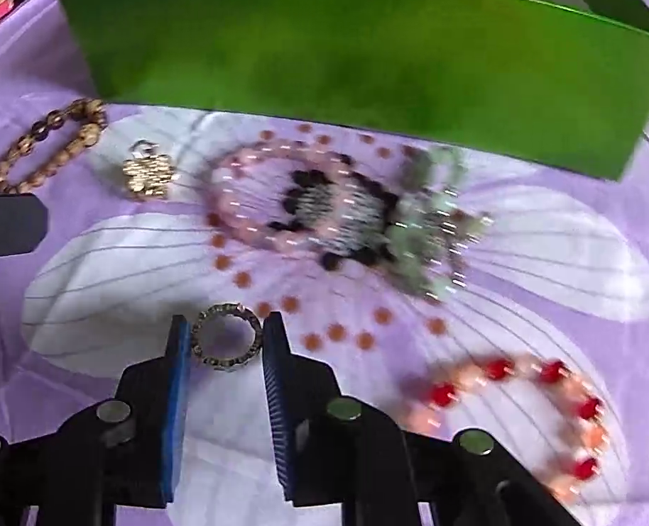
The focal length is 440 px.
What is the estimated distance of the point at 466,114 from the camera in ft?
0.546

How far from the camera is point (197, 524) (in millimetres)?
103

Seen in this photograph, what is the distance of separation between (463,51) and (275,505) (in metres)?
0.160

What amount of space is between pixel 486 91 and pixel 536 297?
0.079 meters

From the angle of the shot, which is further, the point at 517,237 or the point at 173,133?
the point at 173,133

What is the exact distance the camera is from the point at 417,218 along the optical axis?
0.156 meters

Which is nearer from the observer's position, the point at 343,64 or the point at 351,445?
the point at 351,445

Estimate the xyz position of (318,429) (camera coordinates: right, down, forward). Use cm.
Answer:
(0.0, 3.3, 8.2)

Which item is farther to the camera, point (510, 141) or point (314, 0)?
point (510, 141)

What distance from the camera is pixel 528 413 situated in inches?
4.75

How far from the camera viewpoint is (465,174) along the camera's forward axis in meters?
0.173

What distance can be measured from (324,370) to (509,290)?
8.0 centimetres

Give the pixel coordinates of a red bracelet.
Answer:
(514, 422)

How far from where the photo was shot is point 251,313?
0.138 meters

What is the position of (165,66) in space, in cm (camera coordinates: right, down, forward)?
(-7.2, -9.2, 18.0)

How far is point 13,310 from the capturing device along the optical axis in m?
0.138

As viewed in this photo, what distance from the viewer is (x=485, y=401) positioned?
0.406 ft

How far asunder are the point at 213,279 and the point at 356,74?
98 millimetres

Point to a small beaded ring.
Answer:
(228, 337)
